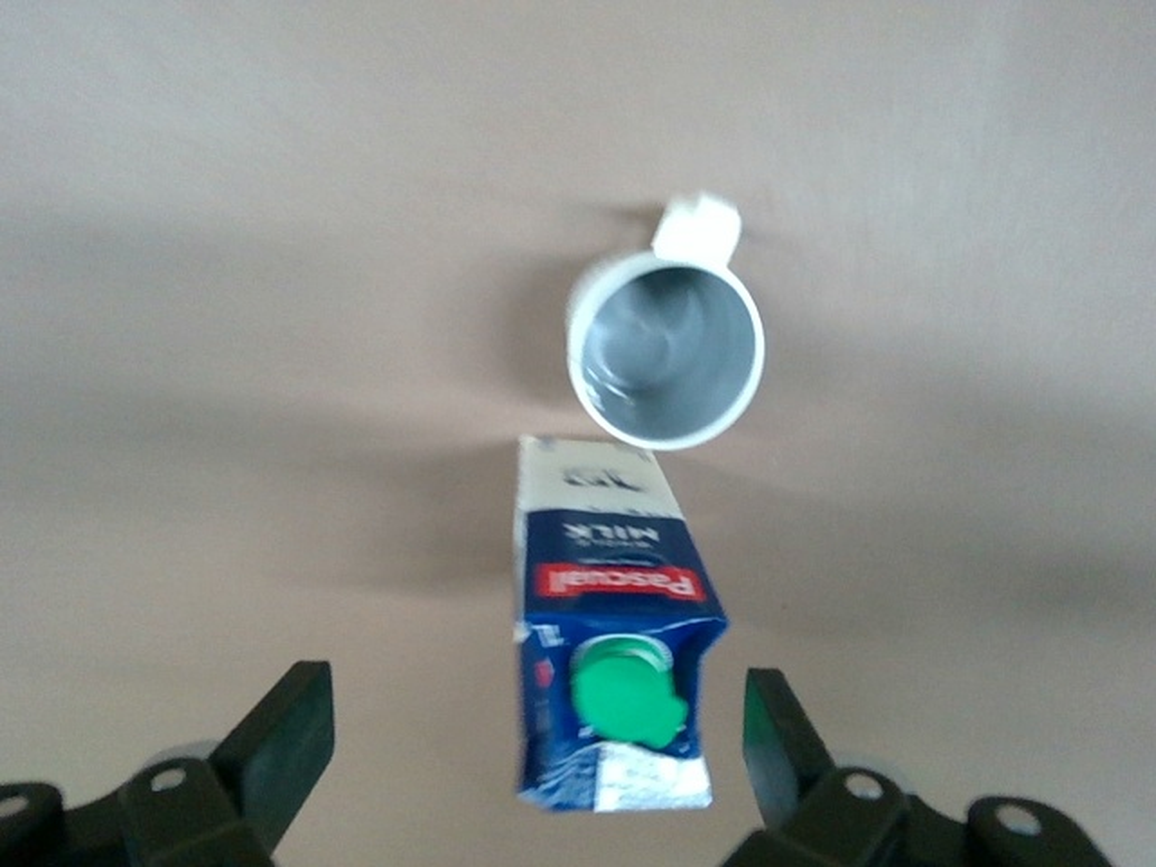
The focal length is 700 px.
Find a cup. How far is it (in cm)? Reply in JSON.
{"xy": [663, 326], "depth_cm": 39.0}
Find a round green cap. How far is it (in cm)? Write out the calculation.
Position in the image: (620, 678)
Opposite edges: (629, 636), (629, 741)
Span in the image = 741 - 636 = 105 px
Physical span ≈ 3.4 cm
Distance = focal length × physical span / span in the image = 700 × 3.4 / 105 = 22.7 cm
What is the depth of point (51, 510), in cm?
40.0
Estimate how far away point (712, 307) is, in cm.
36.3
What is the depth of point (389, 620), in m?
0.436
